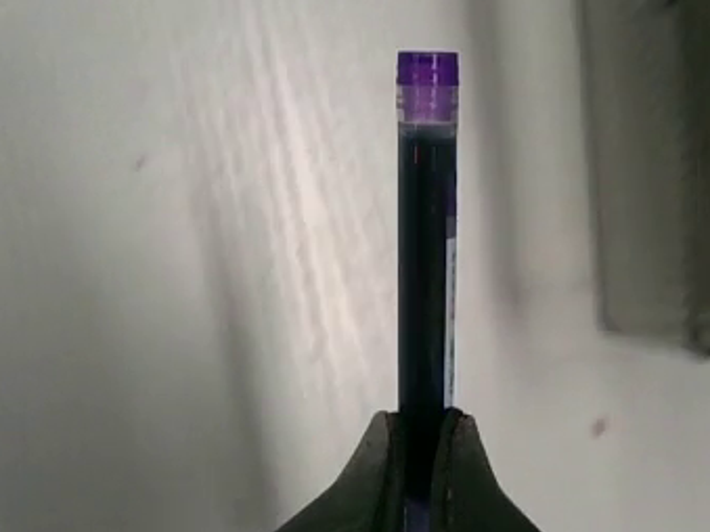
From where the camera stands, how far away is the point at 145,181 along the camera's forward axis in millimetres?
273

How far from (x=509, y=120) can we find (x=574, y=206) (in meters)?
0.04

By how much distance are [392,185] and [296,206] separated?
0.111 ft

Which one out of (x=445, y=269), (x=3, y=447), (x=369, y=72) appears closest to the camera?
(x=445, y=269)

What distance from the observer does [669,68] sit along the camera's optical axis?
30.7cm

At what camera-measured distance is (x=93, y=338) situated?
26.9 cm

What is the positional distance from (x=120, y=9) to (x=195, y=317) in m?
0.10

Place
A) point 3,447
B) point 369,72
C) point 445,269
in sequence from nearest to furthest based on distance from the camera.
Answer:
point 445,269 → point 3,447 → point 369,72

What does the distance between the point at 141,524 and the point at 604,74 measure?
227mm

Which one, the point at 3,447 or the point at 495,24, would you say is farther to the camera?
the point at 495,24

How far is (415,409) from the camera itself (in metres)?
0.14

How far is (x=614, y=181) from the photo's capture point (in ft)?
1.00

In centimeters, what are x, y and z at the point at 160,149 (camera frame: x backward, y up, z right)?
(-27.4, 3.6, -6.1)

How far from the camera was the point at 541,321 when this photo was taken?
298 mm

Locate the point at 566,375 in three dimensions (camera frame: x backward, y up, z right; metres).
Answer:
(-0.300, -0.041, 0.080)

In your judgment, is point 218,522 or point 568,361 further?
point 568,361

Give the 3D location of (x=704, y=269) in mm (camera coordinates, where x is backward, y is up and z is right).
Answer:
(-293, -1, 130)

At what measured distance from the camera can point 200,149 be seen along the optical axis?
27.6 cm

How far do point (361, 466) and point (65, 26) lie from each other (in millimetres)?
204

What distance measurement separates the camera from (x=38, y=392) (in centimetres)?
26.6

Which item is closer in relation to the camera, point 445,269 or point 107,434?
point 445,269

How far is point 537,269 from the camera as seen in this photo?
11.73 inches

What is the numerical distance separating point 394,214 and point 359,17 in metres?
0.07
